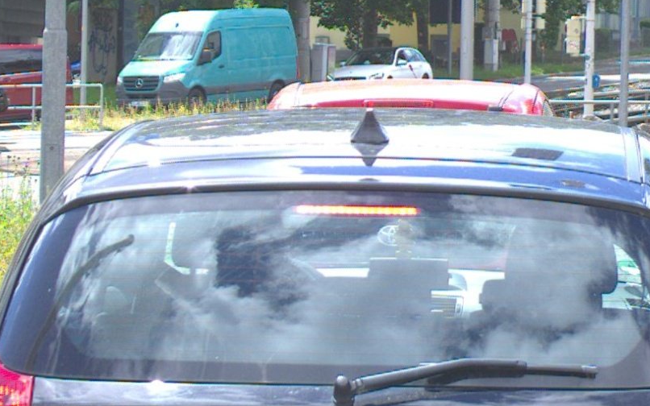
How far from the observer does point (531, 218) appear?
460cm

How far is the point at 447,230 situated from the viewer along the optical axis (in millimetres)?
4638

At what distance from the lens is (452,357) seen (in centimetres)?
495

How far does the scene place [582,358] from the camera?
5014 mm

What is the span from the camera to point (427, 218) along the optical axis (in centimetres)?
460

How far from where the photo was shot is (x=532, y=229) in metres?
4.61

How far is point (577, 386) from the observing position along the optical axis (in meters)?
4.48

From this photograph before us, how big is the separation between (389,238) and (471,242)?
0.14 m

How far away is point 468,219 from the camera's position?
15.2 ft

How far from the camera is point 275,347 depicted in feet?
16.1

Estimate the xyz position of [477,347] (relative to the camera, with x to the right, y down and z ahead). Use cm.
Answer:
(28, 26, 506)

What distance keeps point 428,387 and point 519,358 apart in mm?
519

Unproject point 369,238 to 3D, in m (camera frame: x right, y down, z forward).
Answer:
(0.08, 0.06, 4.64)

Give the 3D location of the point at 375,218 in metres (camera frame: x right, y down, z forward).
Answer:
(0.08, 0.03, 4.67)

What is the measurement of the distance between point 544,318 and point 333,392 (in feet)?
2.87
